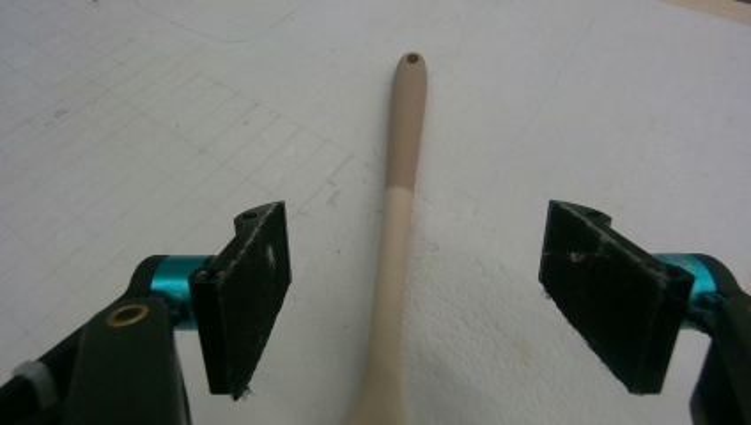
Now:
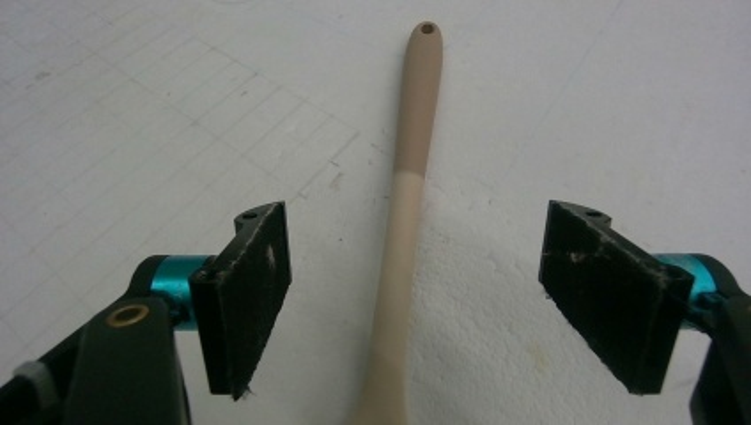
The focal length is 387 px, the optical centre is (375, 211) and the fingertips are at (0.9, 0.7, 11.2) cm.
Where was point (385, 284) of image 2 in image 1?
[380, 288]
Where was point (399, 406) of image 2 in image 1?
[397, 400]
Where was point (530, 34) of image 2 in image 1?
[507, 60]
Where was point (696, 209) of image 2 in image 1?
[666, 213]
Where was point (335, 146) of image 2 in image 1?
[331, 167]
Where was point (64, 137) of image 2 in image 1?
[82, 168]
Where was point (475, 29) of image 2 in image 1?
[456, 57]
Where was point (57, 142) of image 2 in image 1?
[75, 173]
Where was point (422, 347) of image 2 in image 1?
[417, 346]
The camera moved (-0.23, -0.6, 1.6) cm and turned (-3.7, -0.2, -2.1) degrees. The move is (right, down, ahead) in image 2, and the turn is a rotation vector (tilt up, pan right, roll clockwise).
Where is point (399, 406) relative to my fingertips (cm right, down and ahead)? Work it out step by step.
Same point in image 1: (397, 400)
Lens distortion: small
With the camera's turn undone = (397, 400) rotated by (3.7, 0.2, 2.1) degrees = (391, 371)
Parallax in y = 371 - 406 = -35 px
Pixels from centre = 371 - 211 = 160 px
Depth = (focal length × move down - pixels from centre × move ahead) / parallax = (387 × (-0.6) - 160 × 1.6) / (-35) = (-232.2 - 256) / (-35) = -488.2 / (-35) = 13.9 cm
Right of the camera = (x - centre x) × depth / focal length = (399 - 375) × 13.9 / 387 = 0.9 cm
Down from the camera = (y - centre y) × depth / focal length = (406 - 211) × 13.9 / 387 = 7.0 cm
From the fingertips = (right, down, depth) - fingertips = (0.9, 7.0, 13.9) - (0.9, 0.7, 11.2) = (0.0, 6.3, 2.7) cm
Between the fingers? no
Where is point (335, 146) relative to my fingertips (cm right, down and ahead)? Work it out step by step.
Same point in image 1: (331, 167)
Lens distortion: small
With the camera's turn undone = (331, 167) rotated by (3.7, 0.2, 2.1) degrees = (334, 140)
Parallax in y = 140 - 146 = -6 px, too small to triangulate
Depth ≈ 20.2 cm
Right of the camera = (x - centre x) × depth / focal length = (335 - 375) × 20.2 / 387 = -2.1 cm
Down from the camera = (y - centre y) × depth / focal length = (146 - 211) × 20.2 / 387 = -3.4 cm
From the fingertips = (right, down, depth) - fingertips = (-2.1, -3.4, 20.2) - (0.9, 0.7, 11.2) = (-3.0, -4.1, 9.0) cm
Between the fingers? no
